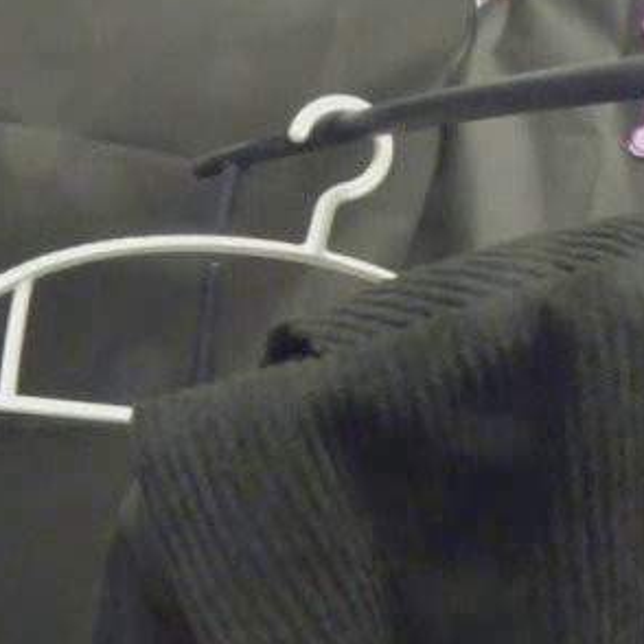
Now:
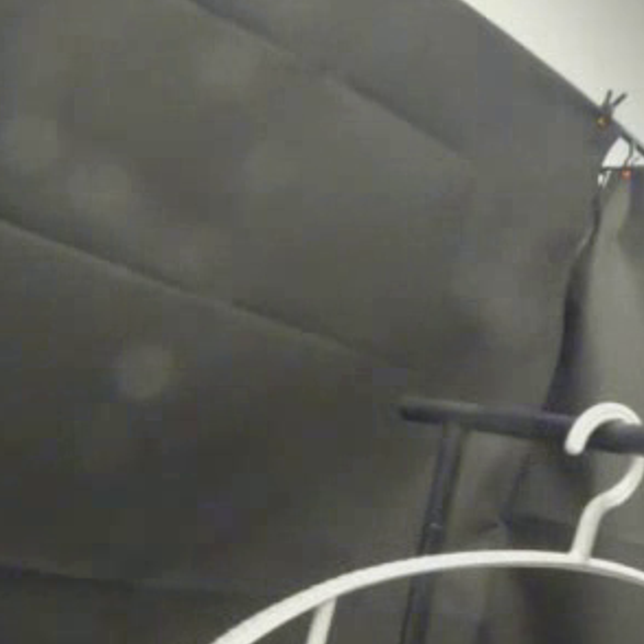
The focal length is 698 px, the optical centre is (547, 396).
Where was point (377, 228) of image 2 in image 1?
[234, 59]
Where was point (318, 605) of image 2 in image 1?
[11, 289]
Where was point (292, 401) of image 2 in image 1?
[156, 228]
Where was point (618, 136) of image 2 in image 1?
out of view
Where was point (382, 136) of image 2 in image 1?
out of view
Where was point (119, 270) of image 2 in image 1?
out of view
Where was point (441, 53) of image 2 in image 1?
out of view
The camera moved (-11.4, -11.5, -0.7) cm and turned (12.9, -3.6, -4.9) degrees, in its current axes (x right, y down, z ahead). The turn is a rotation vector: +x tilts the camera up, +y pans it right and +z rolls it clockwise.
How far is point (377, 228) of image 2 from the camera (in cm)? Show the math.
In image 1: (234, 59)
Lens distortion: too large to triangulate
Depth by eye: about 101.2 cm
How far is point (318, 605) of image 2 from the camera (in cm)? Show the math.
In image 1: (11, 289)
Lens distortion: too large to triangulate
Depth by eye: about 26.3 cm
